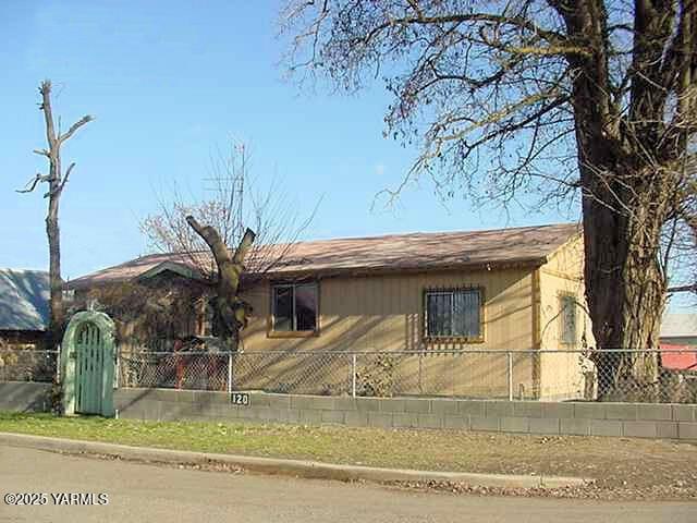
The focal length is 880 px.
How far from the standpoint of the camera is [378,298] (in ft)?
68.0

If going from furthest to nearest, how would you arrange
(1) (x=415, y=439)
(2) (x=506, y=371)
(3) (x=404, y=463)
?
(2) (x=506, y=371) > (1) (x=415, y=439) > (3) (x=404, y=463)

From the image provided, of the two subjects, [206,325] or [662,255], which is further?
[206,325]

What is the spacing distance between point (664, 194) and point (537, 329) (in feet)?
15.4

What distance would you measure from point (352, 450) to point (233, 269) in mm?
8523

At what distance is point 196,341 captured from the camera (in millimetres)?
21250

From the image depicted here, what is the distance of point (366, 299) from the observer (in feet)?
68.6

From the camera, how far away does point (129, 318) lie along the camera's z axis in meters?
21.6

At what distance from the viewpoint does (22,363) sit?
2123 centimetres

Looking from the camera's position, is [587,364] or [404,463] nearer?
[404,463]

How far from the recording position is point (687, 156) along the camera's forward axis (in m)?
14.8

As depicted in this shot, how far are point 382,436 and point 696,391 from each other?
16.6 ft

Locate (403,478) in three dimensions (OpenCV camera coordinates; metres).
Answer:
(0.66, 2.61, 10.63)

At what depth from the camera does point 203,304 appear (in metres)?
22.5

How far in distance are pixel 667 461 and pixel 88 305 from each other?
42.5 ft

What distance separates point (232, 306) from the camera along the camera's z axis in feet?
67.3

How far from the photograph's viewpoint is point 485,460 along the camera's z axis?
39.4 feet

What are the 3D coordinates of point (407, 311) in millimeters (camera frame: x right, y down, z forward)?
(1359, 1134, 20234)

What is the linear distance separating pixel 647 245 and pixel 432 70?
16.2 feet

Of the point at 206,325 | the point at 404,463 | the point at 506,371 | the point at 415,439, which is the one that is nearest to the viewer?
the point at 404,463

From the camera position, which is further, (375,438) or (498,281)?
(498,281)

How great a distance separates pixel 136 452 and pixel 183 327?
398 inches

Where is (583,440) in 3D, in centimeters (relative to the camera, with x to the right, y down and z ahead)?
(362, 276, 1362)
